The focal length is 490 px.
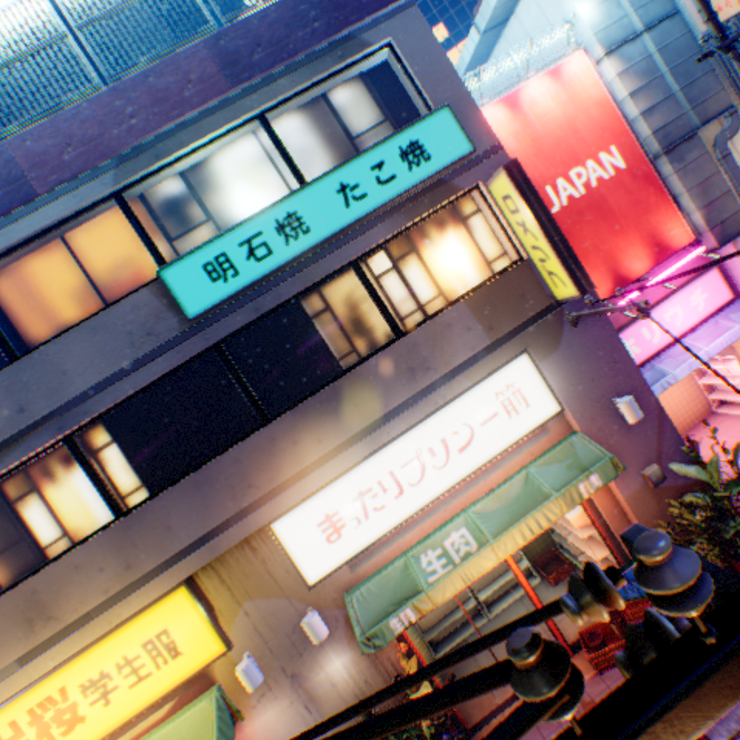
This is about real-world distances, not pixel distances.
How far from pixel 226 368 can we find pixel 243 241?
2.15 m

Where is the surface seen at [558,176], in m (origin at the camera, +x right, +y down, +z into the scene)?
(4.15, -4.26, 10.40)

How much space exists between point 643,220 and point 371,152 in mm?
6492

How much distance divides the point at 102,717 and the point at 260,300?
7.15 metres

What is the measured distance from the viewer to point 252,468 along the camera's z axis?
8.49 metres

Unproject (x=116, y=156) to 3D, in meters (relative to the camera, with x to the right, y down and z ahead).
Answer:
(-4.18, -3.55, 8.28)

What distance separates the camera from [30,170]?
8098 mm

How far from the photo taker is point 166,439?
9019 millimetres

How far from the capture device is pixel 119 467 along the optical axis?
894cm

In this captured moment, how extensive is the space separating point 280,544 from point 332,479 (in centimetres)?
138

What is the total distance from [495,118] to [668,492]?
8.35 m

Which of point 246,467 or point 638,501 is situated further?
point 638,501

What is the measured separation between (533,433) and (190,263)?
688cm

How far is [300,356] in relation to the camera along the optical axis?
917cm

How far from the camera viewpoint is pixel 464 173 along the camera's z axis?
8.65 meters

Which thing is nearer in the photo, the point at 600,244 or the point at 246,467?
the point at 246,467

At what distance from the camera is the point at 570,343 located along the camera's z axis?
886 cm

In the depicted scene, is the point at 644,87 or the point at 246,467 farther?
the point at 644,87

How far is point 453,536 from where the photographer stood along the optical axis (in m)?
8.65

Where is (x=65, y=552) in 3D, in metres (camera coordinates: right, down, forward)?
(-4.84, 2.89, 8.42)

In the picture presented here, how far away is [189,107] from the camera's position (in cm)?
825
